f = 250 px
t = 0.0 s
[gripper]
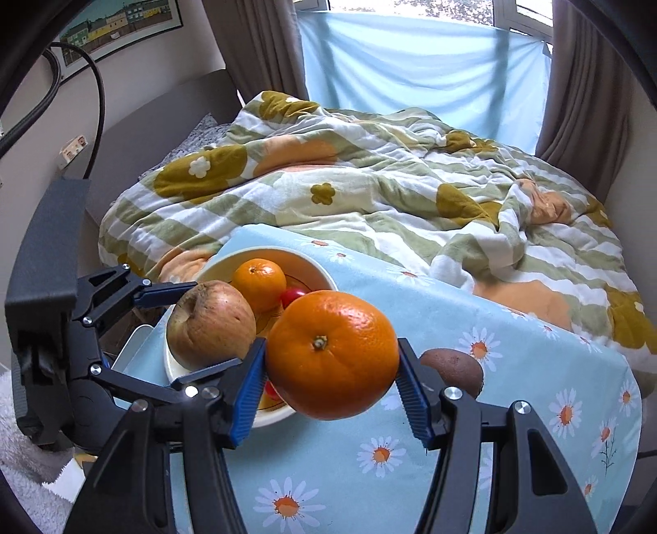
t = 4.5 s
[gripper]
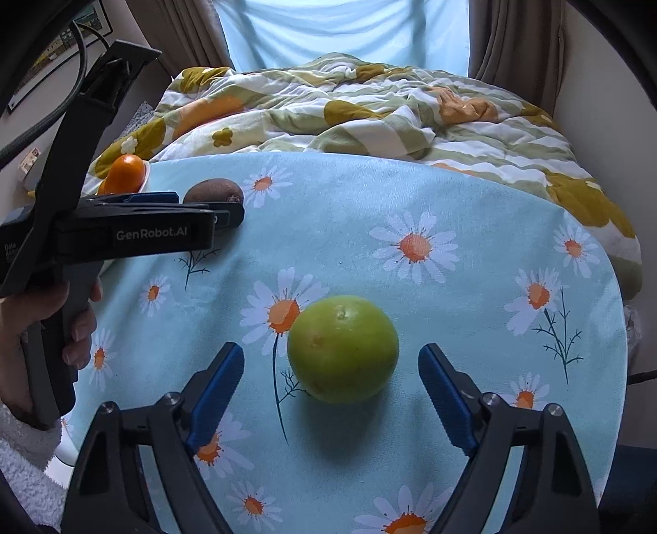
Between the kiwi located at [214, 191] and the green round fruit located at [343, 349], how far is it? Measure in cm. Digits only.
16

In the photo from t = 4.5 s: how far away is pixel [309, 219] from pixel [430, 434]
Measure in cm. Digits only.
17

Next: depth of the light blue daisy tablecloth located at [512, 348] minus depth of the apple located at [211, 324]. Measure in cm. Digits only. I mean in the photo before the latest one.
6

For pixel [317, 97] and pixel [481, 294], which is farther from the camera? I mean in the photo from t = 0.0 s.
pixel [317, 97]

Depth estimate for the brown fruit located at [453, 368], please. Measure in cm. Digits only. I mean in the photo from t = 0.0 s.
18

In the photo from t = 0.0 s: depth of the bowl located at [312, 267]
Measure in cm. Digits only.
26

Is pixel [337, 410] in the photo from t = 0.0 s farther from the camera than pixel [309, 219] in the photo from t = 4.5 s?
No

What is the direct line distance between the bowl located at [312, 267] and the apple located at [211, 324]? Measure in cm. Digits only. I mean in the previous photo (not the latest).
14

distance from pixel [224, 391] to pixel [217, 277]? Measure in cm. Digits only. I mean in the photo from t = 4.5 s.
11

